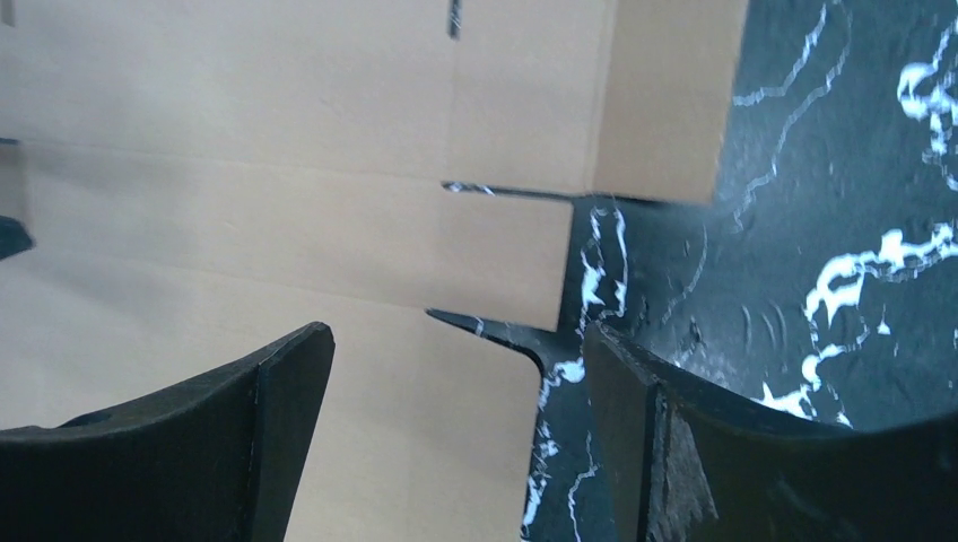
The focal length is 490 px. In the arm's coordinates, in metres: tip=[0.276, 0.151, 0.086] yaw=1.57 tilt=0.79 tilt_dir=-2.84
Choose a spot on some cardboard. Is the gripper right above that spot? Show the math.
Cardboard: pixel (244, 130)
Spot straight below the gripper: (507, 295)
Offset right in the picture ≈ -0.131 m
Offset up in the picture ≈ 0.078 m
Picture right, in the arm's axes = (cos(yaw), sin(yaw)) = (cos(1.57), sin(1.57)) = (0.001, 1.000)
Picture up, in the arm's axes = (-sin(yaw), cos(yaw)) = (-1.000, 0.001)
Move = offset right × picture right + offset up × picture up = -0.131 × (0.001, 1.000) + 0.078 × (-1.000, 0.001) = (-0.078, -0.131) m
Goal = tip + move = (0.276, 0.151) + (-0.078, -0.131) = (0.198, 0.020) m
Distance to move = √((-0.078)² + (-0.131)²) = 0.152 m
Lined up (within 0.02 m)? 0.152 ≥ 0.02, so no
